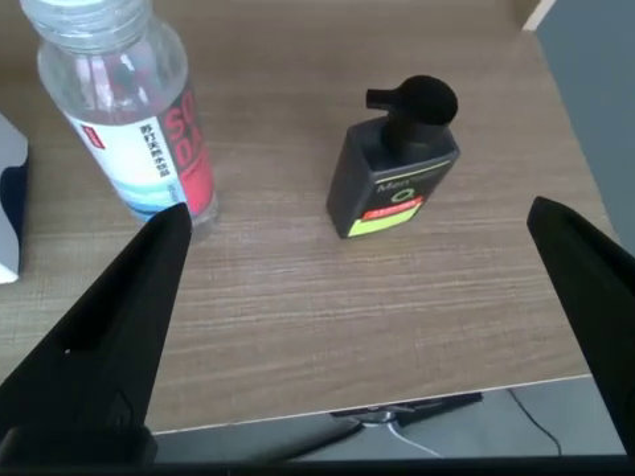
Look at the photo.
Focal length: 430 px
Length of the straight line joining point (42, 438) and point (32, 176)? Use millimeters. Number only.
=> 312
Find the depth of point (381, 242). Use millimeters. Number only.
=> 334
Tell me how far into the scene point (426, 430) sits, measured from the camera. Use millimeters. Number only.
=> 997
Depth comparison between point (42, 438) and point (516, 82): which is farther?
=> point (516, 82)
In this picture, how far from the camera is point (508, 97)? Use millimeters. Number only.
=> 407
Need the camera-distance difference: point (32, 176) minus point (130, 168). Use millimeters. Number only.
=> 106
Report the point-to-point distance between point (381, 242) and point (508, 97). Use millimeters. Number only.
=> 203
